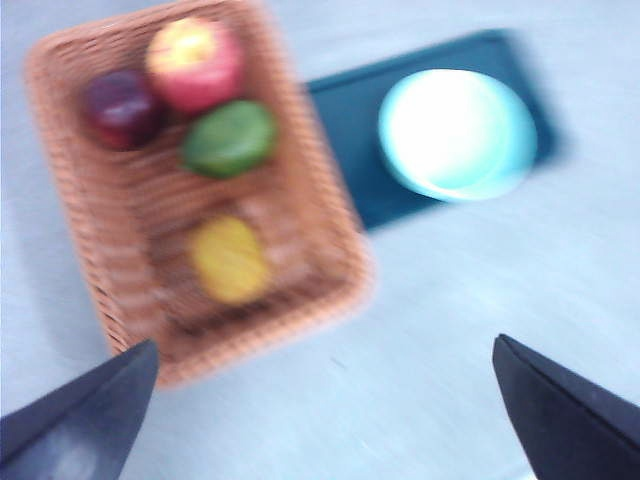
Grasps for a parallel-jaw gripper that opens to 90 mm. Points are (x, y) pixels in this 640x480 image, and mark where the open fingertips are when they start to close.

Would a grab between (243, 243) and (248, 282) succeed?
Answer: No

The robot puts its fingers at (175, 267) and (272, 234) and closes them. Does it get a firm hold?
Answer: Yes

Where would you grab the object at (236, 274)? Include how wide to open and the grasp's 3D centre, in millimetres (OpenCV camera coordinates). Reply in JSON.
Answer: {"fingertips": [[189, 286], [271, 245]], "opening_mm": 74, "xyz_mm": [-79, 20, 374]}

